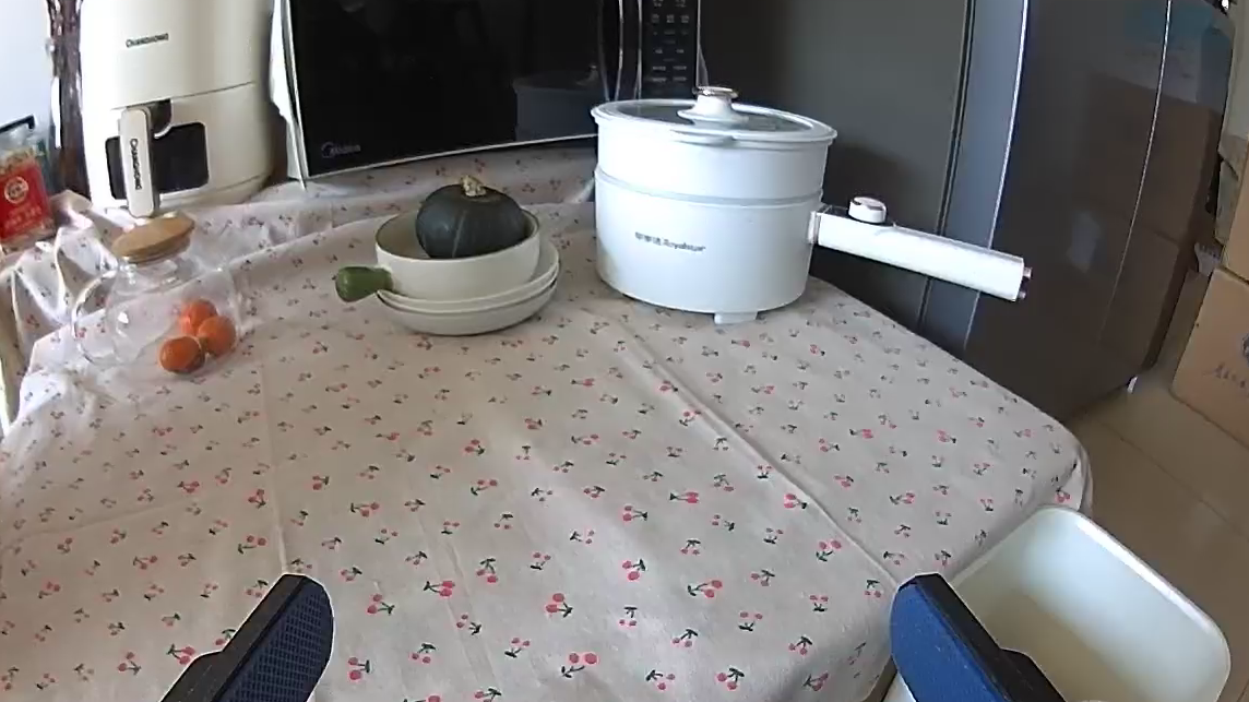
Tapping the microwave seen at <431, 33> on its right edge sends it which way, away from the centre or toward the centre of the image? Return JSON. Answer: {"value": "away from the centre"}
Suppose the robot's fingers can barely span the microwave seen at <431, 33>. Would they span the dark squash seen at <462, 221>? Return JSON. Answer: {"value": "yes"}
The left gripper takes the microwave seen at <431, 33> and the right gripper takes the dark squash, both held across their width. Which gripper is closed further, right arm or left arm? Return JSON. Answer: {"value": "right arm"}
